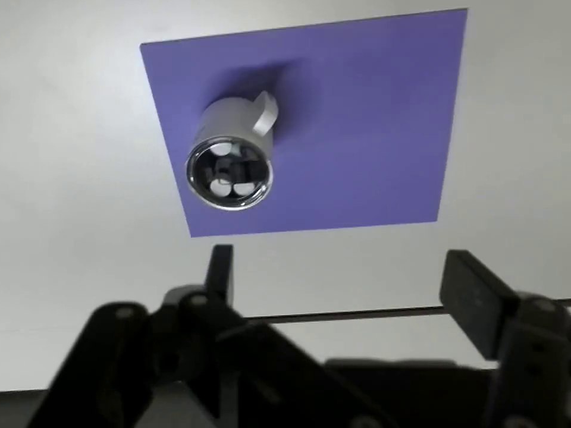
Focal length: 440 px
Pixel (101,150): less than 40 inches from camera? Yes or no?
yes
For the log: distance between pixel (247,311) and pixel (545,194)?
17.8 inches
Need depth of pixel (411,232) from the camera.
24.0 inches
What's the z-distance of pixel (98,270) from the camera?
25.2 inches
